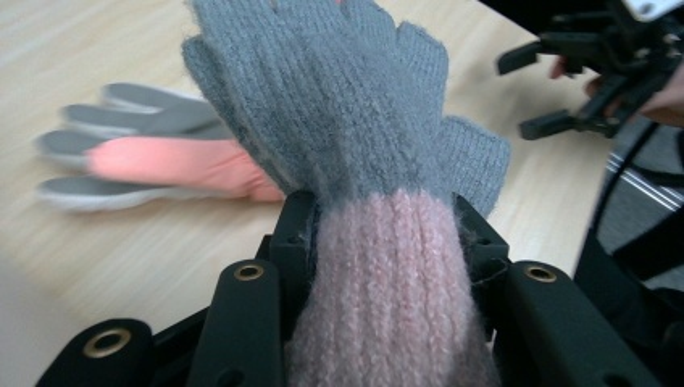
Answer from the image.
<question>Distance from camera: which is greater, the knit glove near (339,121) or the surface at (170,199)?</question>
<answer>That's the surface at (170,199).</answer>
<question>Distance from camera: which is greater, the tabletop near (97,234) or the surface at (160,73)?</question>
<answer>That's the surface at (160,73).</answer>
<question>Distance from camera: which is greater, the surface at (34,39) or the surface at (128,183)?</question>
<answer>That's the surface at (34,39).</answer>
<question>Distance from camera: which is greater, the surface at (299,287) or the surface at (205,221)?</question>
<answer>That's the surface at (205,221).</answer>
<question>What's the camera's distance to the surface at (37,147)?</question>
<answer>Depth: 27.3 centimeters.</answer>
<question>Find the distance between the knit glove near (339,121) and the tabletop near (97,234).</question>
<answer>Just about 25.0 centimeters.</answer>
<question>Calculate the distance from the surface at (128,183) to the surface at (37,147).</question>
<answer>Roughly 9.4 centimeters in a straight line.</answer>
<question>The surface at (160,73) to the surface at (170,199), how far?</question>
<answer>roughly 13.1 centimeters</answer>
